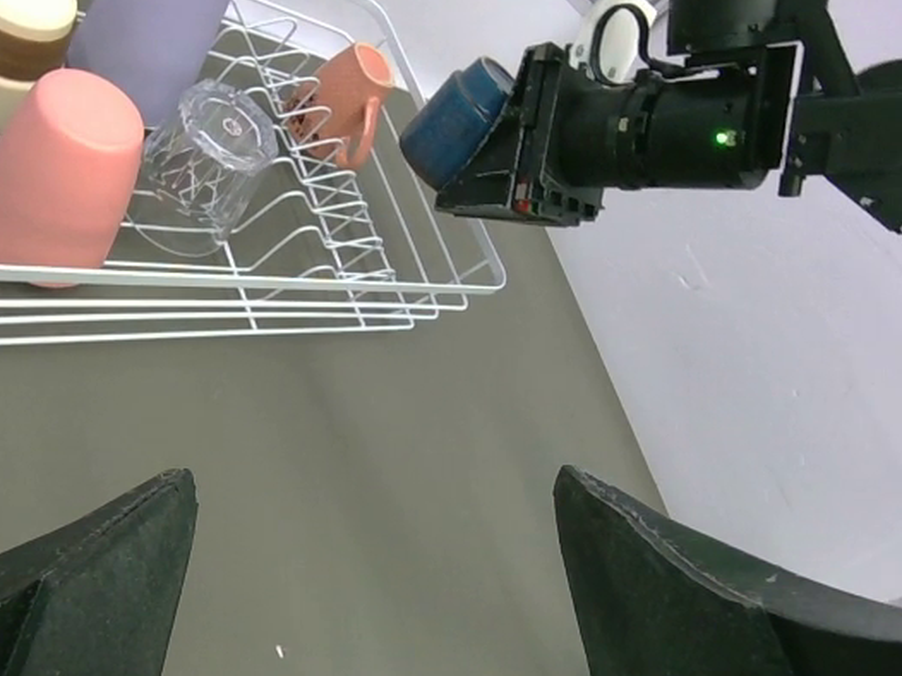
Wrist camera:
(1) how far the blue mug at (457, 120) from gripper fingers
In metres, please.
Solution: Approximately 0.360 m
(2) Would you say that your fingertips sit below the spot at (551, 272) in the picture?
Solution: Yes
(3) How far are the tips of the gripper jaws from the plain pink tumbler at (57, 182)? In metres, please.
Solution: Approximately 0.262 m
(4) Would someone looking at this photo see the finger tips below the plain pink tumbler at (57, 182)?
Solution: Yes
